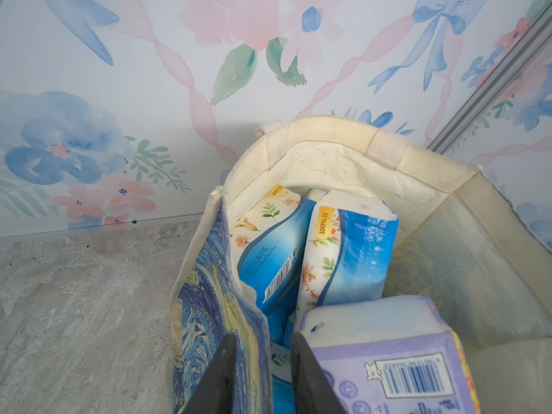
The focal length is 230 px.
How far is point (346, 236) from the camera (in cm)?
19.7
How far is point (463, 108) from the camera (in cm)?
55.2
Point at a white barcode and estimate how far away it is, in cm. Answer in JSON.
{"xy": [270, 291], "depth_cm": 18.5}
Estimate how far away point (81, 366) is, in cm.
28.8
